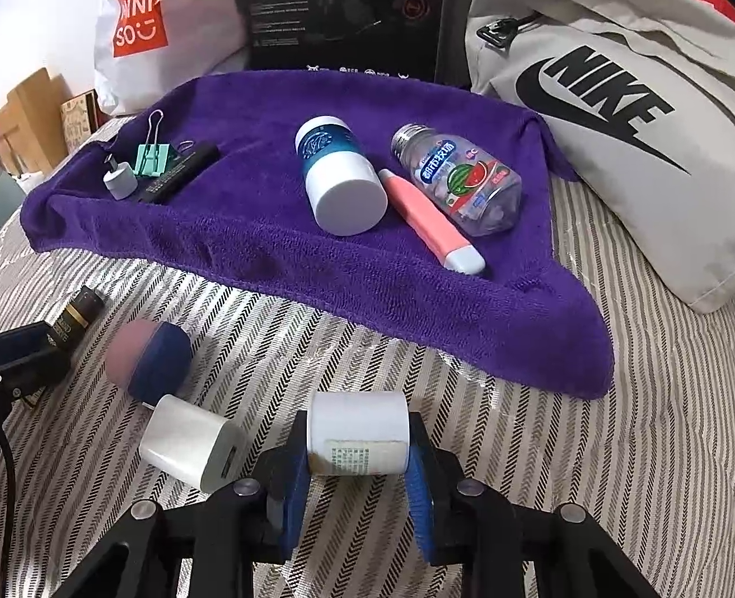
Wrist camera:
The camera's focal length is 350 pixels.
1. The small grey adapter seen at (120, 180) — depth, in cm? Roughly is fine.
approx. 19 cm
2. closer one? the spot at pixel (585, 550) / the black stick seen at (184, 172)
the spot at pixel (585, 550)
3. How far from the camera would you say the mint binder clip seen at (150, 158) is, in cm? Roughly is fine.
approx. 21 cm
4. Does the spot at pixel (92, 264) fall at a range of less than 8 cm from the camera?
no
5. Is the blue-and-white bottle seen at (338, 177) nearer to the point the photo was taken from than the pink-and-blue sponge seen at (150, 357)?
no
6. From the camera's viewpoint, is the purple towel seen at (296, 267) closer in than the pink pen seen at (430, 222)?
yes
